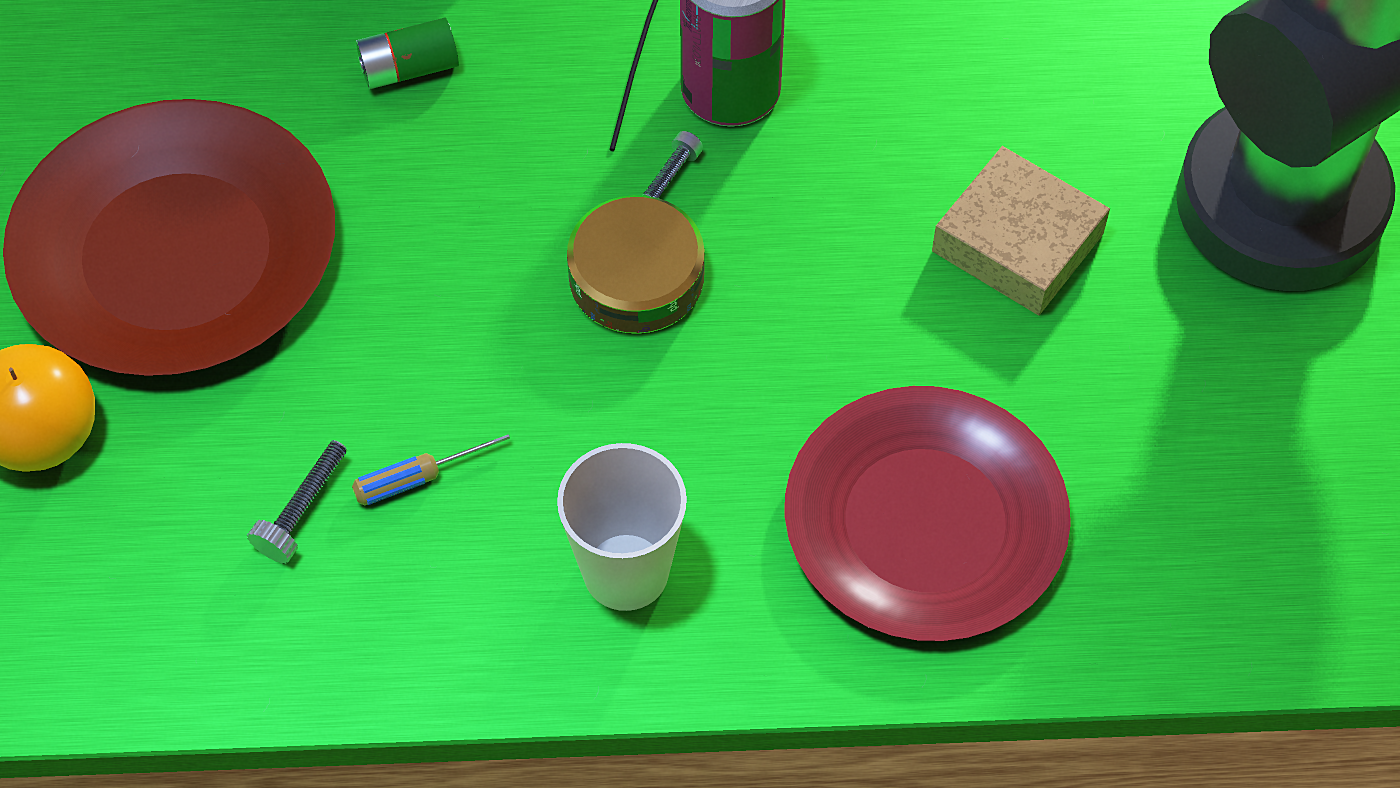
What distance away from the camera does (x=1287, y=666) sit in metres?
1.401

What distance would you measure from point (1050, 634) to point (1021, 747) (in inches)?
29.43

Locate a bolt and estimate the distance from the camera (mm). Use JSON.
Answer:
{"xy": [279, 532], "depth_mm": 1412}

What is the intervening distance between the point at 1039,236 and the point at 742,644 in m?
0.323

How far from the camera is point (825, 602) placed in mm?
1420

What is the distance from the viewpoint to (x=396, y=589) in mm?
1424

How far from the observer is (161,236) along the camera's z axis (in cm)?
154.1

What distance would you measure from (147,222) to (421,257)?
0.580 feet

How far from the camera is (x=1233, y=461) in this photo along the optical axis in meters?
1.467

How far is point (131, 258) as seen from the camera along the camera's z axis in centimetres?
153.3

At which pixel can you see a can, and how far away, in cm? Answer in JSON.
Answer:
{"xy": [636, 264], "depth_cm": 149.4}

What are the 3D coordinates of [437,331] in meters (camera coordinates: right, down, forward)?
(-0.163, -0.039, 1.511)

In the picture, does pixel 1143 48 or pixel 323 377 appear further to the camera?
pixel 1143 48

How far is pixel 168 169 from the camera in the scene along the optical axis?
61.60 inches

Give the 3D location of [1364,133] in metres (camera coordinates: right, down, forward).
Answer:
(0.385, -0.151, 1.409)

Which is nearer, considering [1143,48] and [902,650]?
[902,650]

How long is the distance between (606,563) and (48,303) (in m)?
0.413

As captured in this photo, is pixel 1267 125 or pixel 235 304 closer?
pixel 1267 125

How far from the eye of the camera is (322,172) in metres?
1.541
